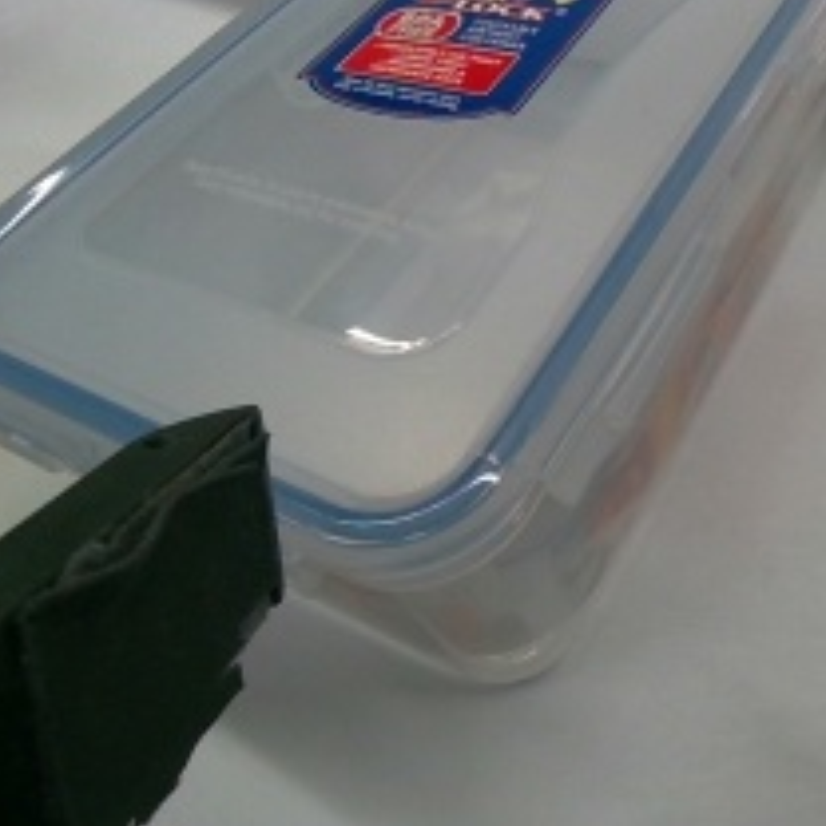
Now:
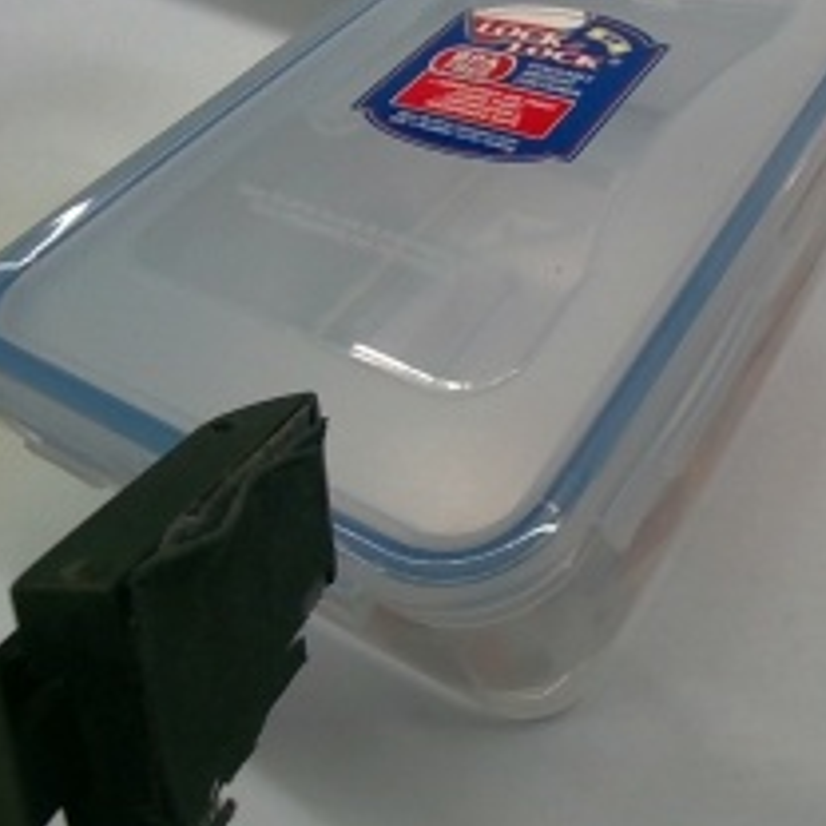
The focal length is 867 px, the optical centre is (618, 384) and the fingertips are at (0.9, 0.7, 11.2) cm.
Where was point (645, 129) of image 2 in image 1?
[593, 78]
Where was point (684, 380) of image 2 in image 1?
[629, 326]
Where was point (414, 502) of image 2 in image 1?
[354, 465]
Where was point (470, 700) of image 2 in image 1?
[445, 666]
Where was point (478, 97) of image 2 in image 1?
[422, 57]
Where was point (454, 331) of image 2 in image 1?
[396, 293]
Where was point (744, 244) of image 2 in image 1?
[692, 186]
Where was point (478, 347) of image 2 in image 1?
[420, 306]
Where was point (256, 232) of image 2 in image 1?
[204, 209]
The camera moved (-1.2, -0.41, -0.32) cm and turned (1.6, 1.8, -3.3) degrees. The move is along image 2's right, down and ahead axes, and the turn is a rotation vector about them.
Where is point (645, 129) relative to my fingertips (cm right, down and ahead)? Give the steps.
In image 1: (593, 78)
Lens distortion: small
Corrected for the turn = (593, 78) rotated by (-1.6, -1.8, 3.3) degrees = (583, 103)
Disparity in x = 583 − 645 = -62 px
Pixels from centre = 583 − 618 = -35 px
Depth = (focal length × move right − pixels from centre × move ahead) ÷ disparity = (867 × (-1.2) − (-35) × (-0.32)) ÷ (-62) = (-1040.4 − 11.2) ÷ (-62) = -1051.6 ÷ (-62) = 17.0 cm
Right of the camera = (x − centre x) × depth ÷ focal length = (645 − 618) × 17.0 ÷ 867 = 0.5 cm
Down from the camera = (y − centre y) × depth ÷ focal length = (129 − 384) × 17.0 ÷ 867 = -5.0 cm
From the fingertips = (right, down, depth) − fingertips = (0.5, -5.0, 17.0) − (0.9, 0.7, 11.2) = (-0.4, -5.7, 5.8) cm
Between the fingers? no
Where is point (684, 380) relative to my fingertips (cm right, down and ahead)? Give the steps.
In image 1: (629, 326)
Lens distortion: small
Corrected for the turn = (629, 326) rotated by (-1.6, -1.8, 3.3) degrees = (604, 350)
Disparity in x = 604 − 684 = -80 px
Pixels from centre = 604 − 618 = -14 px
Depth = (focal length × move right − pixels from centre × move ahead) ÷ disparity = (867 × (-1.2) − (-14) × (-0.32)) ÷ (-80) = (-1040.4 − 4.48) ÷ (-80) = -1044.88 ÷ (-80) = 13.1 cm
Right of the camera = (x − centre x) × depth ÷ focal length = (684 − 618) × 13.1 ÷ 867 = 1.0 cm
Down from the camera = (y − centre y) × depth ÷ focal length = (380 − 384) × 13.1 ÷ 867 = -0.1 cm
From the fingertips = (right, down, depth) − fingertips = (1.0, -0.1, 13.1) − (0.9, 0.7, 11.2) = (0.1, -0.8, 1.9) cm
Between the fingers? no
